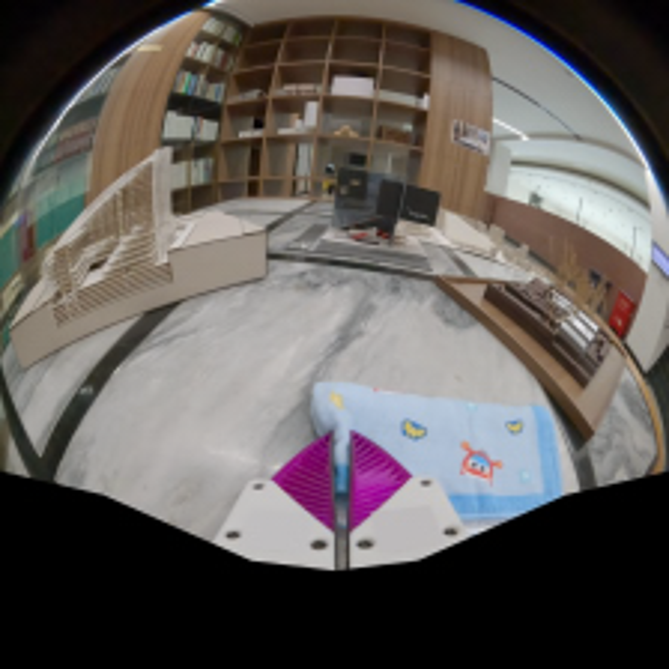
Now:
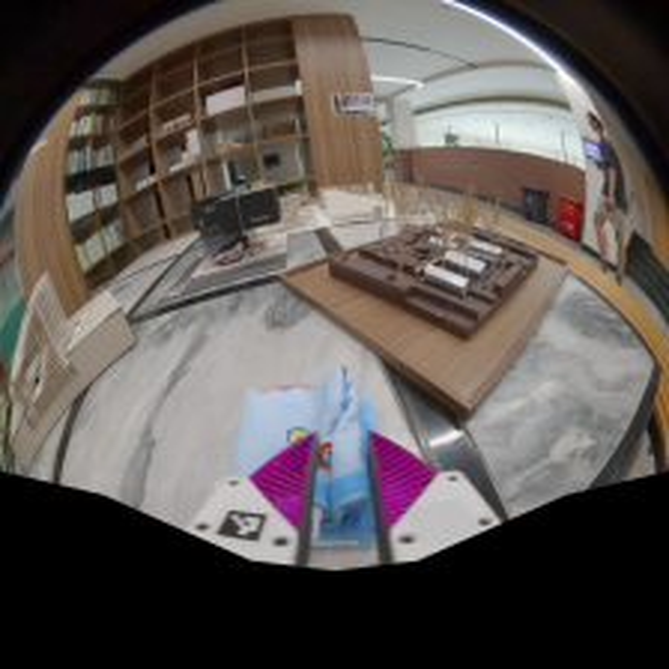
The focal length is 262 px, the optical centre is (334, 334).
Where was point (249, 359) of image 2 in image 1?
[437, 346]
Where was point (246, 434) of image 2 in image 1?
[496, 417]
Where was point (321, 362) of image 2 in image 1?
[502, 371]
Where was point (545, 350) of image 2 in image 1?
[614, 412]
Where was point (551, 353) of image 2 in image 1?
[617, 416]
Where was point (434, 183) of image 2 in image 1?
[512, 238]
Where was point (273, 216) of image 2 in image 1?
[430, 218]
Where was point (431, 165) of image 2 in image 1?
[514, 220]
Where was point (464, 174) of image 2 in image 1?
[541, 240]
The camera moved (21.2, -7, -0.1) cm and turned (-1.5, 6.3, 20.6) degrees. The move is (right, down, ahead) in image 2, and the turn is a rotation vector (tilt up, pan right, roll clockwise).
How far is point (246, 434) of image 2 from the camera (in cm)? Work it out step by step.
In image 1: (496, 417)
Lens distortion: too large to triangulate
Depth by eye ~ 20.5 cm
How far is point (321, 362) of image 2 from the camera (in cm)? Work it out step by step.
In image 1: (502, 371)
Lens distortion: too large to triangulate
Depth by eye ~ 32.1 cm
